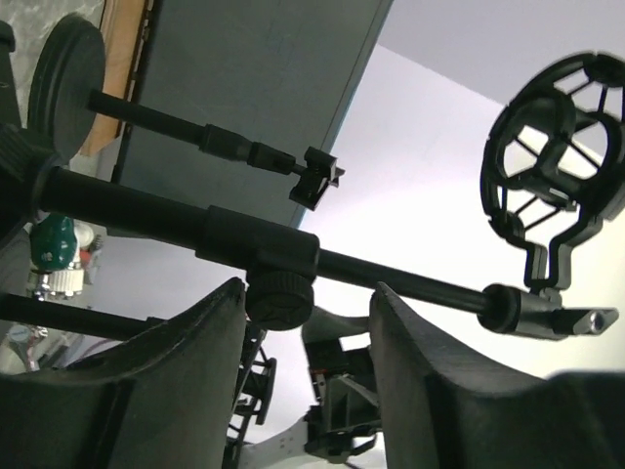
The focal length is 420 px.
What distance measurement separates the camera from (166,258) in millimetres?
867

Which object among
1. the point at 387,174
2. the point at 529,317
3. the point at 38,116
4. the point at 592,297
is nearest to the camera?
the point at 529,317

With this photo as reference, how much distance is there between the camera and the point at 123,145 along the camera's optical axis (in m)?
0.521

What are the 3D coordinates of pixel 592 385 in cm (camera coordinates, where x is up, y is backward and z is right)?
(-1.2, -3.3, 2.2)

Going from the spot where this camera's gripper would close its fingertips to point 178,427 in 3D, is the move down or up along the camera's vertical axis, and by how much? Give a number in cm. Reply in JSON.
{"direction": "down", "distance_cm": 2.0}

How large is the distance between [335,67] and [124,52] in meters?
0.274

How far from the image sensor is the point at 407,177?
1.018m

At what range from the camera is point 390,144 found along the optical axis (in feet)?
3.259

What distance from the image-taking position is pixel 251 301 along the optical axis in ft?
0.456

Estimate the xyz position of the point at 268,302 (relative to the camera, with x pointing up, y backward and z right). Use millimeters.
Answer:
(-22, -139, -14)

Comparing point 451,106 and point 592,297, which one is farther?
point 592,297

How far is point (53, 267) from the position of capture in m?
0.362

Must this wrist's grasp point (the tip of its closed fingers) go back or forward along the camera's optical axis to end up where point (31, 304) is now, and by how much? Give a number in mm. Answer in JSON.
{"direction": "forward", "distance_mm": 133}

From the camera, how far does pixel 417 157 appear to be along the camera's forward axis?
1.018m

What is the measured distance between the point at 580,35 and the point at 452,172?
40.3 centimetres

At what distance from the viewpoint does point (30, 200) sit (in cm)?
11.9

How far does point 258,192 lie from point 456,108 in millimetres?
648

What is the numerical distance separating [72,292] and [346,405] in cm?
31.2

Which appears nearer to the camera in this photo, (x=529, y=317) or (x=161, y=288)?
(x=529, y=317)

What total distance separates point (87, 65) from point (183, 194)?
0.264 metres

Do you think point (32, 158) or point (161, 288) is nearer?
point (32, 158)

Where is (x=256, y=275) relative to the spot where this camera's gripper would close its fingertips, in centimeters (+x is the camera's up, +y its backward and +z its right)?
(0.5, 0.6, -1.7)

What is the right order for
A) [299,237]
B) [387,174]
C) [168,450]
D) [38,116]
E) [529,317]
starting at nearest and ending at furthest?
[168,450] < [299,237] < [529,317] < [38,116] < [387,174]

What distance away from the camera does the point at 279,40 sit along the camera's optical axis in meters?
0.529

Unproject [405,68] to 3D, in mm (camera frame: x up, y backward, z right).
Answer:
(389, -984, 220)

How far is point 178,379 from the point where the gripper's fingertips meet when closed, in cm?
7.0

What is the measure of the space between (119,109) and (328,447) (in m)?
0.516
